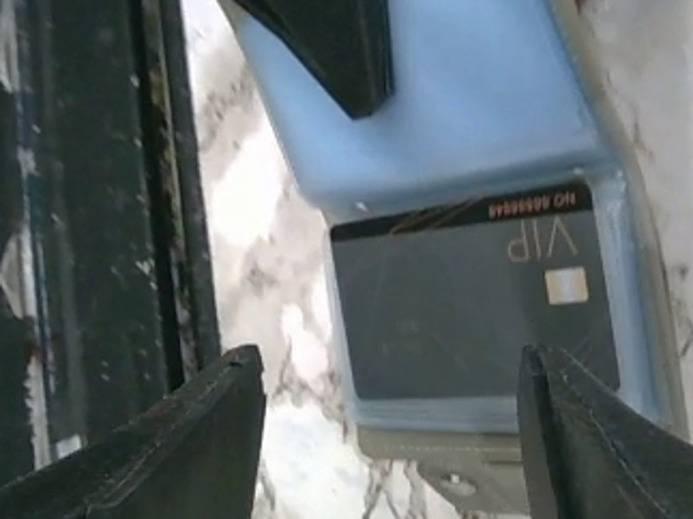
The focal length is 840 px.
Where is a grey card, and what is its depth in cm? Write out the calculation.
Pixel: (447, 290)
Edge pixels: (460, 205), (487, 394)
Apparent span = sqrt((487 - 460)**2 + (394 - 205)**2) = 191 px
True span ~ 5.2 cm
Distance = focal length * true span / apparent span = 840 * 5.2 / 191 = 22.9 cm
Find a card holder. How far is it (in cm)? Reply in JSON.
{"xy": [494, 176], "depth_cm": 22.1}
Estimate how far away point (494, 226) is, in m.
0.22
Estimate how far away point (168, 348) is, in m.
0.32
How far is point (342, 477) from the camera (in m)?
0.28
